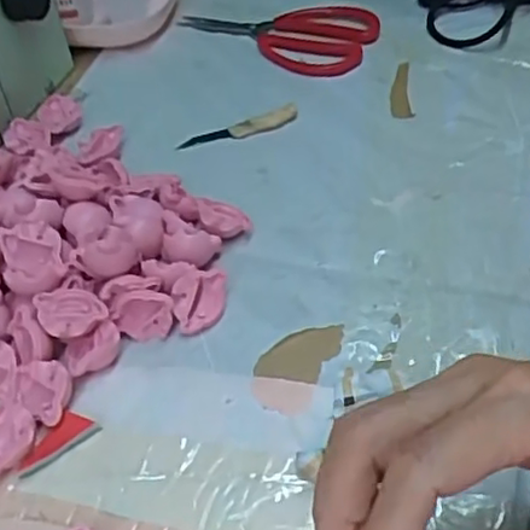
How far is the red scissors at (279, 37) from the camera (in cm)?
60.6
